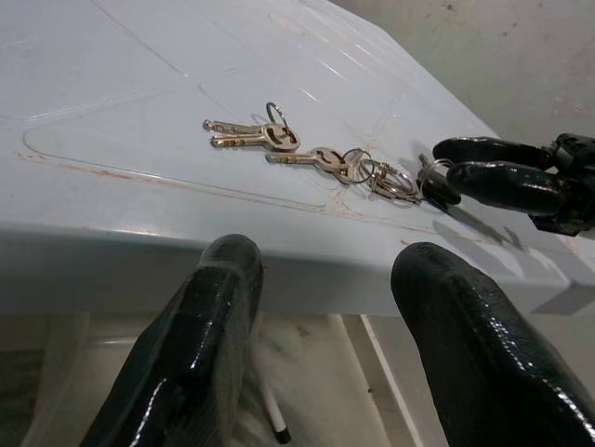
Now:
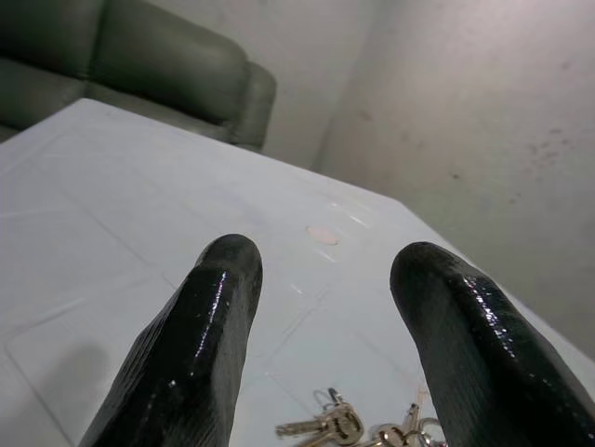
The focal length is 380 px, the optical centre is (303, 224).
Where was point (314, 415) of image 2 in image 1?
[248, 124]
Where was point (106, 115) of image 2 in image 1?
out of view
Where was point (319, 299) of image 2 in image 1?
[272, 62]
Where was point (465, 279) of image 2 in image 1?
on the gripper
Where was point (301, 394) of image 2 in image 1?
[236, 109]
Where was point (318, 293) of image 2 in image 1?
[272, 58]
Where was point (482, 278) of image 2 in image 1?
on the gripper
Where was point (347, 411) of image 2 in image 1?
[284, 127]
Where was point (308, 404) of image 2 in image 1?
[242, 116]
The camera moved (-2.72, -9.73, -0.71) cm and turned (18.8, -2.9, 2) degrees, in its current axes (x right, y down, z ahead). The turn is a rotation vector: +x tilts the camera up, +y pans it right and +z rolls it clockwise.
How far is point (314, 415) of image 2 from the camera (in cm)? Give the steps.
Same point in image 1: (248, 124)
Lens distortion: small
Without the rotation = (248, 124) rotated by (-18.8, 2.9, -2) degrees = (268, 253)
Parallax in y = 253 − 415 = -162 px
Pixels from centre = 253 − 224 = 29 px
Depth = (focal length × move down − pixels from centre × move ahead) / parallax = (380 × (-9.73) − 29 × (-0.71)) / (-162) = (-3697.4 − (-20.59)) / (-162) = -3676.81 / (-162) = 22.7 cm
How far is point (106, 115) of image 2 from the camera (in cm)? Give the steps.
Same point in image 1: out of view, so can't triangulate
Estimated depth ≈ 66.2 cm
